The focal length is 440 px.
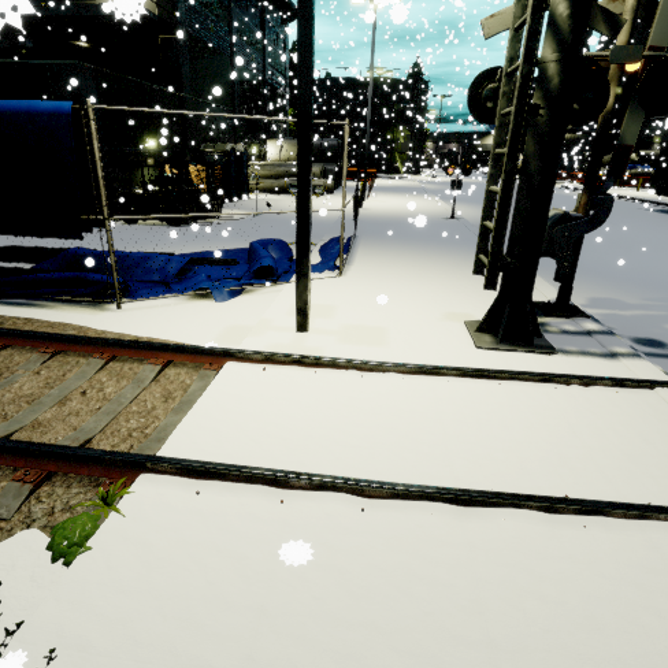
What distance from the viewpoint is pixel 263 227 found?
52.5 ft

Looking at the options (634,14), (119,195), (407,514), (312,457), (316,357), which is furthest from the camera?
(119,195)

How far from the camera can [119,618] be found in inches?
95.9

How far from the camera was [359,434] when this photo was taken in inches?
162

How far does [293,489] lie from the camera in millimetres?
3407

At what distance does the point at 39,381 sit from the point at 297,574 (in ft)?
13.0

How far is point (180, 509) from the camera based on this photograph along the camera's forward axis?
317 cm

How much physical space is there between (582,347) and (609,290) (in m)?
4.78

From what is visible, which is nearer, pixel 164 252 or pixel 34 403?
pixel 34 403

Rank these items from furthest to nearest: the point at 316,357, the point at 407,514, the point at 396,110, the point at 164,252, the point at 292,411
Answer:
the point at 396,110 → the point at 164,252 → the point at 316,357 → the point at 292,411 → the point at 407,514

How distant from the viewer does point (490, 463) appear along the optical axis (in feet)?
12.5

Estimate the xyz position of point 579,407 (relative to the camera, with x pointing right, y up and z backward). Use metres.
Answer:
(2.59, -0.77, -4.73)

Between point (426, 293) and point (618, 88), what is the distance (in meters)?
4.15

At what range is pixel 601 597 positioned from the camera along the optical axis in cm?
270

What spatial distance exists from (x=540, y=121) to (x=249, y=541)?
5.48 meters

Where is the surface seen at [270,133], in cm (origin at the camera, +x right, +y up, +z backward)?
(-563, 1755, -3770)

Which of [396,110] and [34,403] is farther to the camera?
[396,110]

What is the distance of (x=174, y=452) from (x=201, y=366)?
1.89 meters

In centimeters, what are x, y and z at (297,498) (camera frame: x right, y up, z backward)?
(-28, -124, -332)

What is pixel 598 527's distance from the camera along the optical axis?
319 centimetres

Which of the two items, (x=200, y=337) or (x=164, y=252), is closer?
(x=200, y=337)

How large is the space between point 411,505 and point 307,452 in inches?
39.2

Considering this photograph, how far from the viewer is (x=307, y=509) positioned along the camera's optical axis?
3.22 meters
